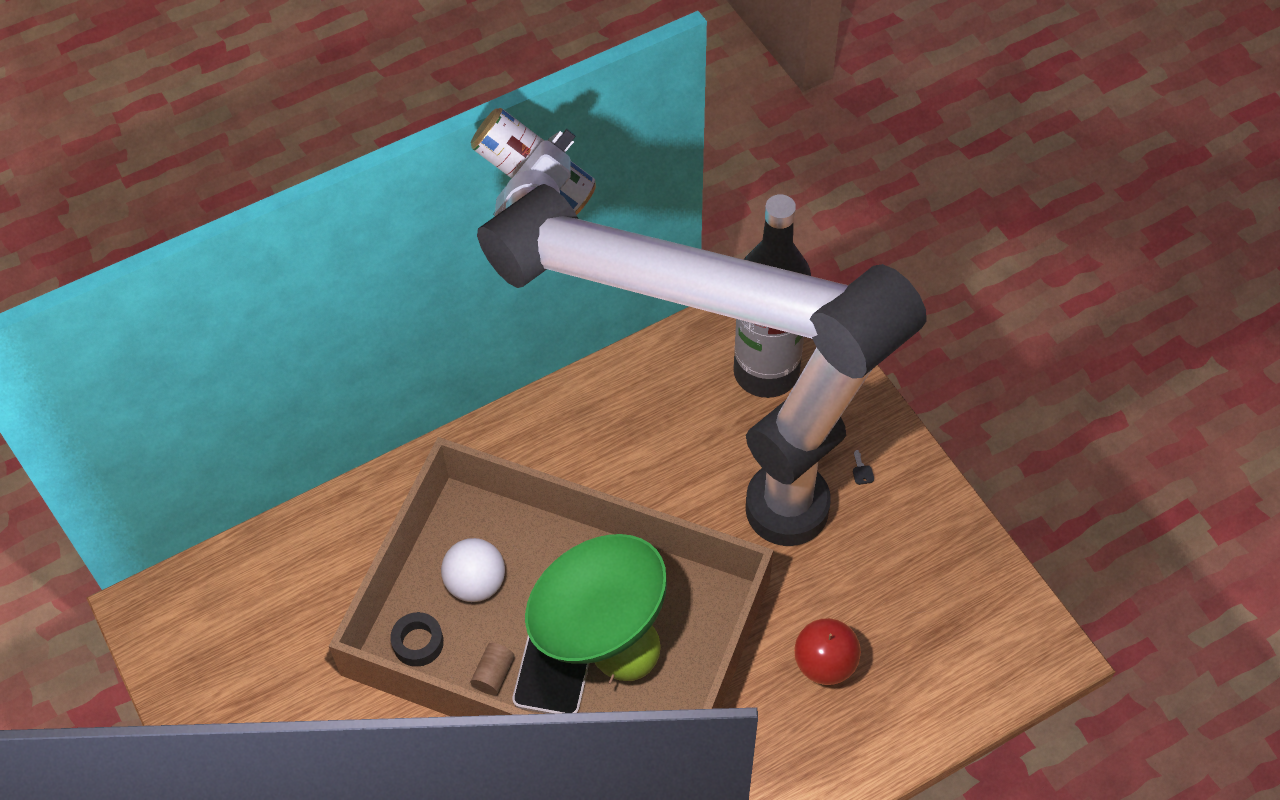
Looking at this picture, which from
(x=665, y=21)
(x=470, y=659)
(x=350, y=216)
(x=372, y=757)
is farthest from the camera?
(x=665, y=21)

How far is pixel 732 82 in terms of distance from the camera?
3143 millimetres

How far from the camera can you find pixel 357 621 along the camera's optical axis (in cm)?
176.5

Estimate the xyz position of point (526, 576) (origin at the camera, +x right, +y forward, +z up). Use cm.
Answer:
(-12.1, 184.5, -18.8)

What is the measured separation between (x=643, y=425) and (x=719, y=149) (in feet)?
3.999

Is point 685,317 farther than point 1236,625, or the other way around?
point 1236,625

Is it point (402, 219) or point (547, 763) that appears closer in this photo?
point (547, 763)

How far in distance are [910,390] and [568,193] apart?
110.3 cm

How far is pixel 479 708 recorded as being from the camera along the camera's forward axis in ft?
5.612

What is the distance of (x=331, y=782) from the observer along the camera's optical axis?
4.410ft

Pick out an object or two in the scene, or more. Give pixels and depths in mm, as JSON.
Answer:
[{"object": "cylinder", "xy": [492, 669], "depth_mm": 1758}, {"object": "bowl", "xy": [596, 599], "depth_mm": 1767}]

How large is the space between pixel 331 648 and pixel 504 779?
1.428ft

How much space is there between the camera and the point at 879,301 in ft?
4.798

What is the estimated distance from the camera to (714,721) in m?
1.255

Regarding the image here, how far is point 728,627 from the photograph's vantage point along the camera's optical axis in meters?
1.810

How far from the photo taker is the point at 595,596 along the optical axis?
177.0 cm

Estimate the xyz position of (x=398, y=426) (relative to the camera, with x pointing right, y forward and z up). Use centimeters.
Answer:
(-32.6, 233.7, -3.6)

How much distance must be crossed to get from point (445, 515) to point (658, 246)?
0.478 meters
